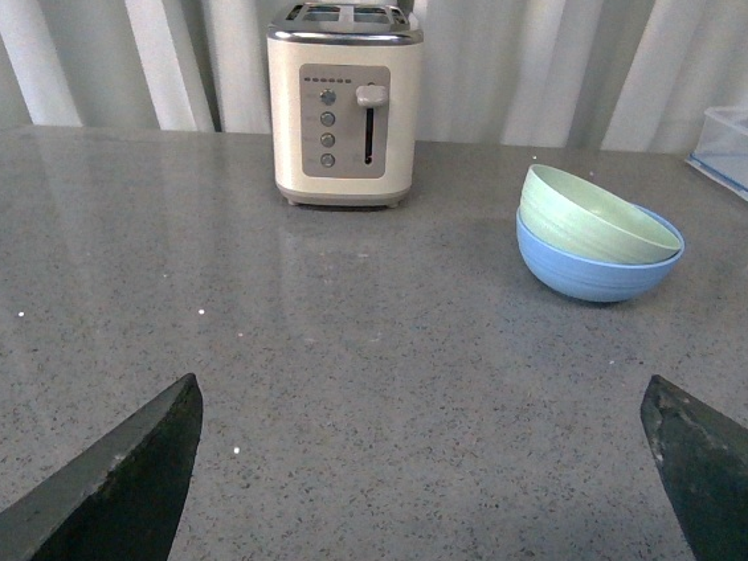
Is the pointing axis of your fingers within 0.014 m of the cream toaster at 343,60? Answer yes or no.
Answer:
no
